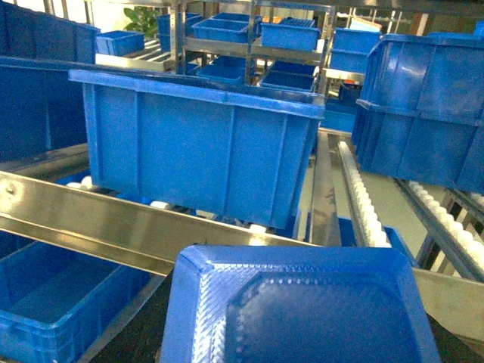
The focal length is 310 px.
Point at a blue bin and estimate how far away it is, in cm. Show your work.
Pixel: (246, 302)
Opposite edges: (169, 304), (422, 304)
Size in pixels = 422 - 169 = 253 px
Real size ≈ 6.1 cm
Distance = focal length · real size / size in pixels = 310 · 6.1 / 253 = 7.5 cm
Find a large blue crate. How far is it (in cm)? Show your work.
Pixel: (187, 141)
Opposite edges: (88, 130), (306, 162)
Size in pixels = √((306 - 88)² + (162 - 130)²) = 220 px
Real size ≈ 31.2 cm
Distance = focal length · real size / size in pixels = 310 · 31.2 / 220 = 44.0 cm
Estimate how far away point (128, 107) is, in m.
0.41
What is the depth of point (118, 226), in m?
0.41
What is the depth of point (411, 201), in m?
0.70
